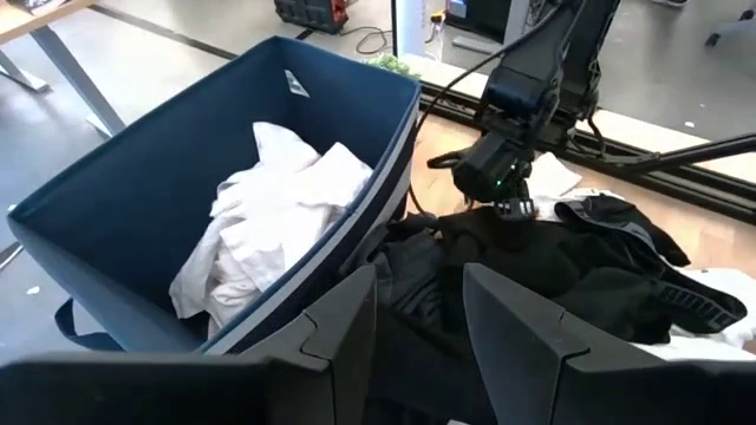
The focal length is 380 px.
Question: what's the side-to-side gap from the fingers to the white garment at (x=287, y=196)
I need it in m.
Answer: Left: 0.128 m.

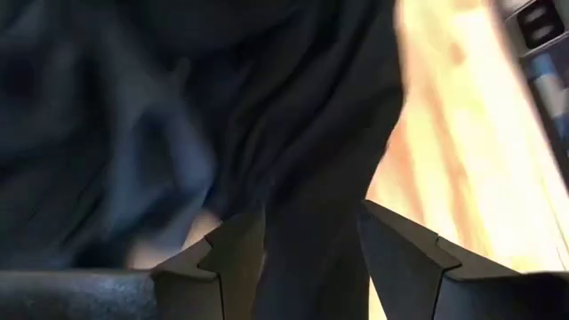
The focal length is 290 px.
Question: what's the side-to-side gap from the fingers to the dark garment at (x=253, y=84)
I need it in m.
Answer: Left: 0.036 m.

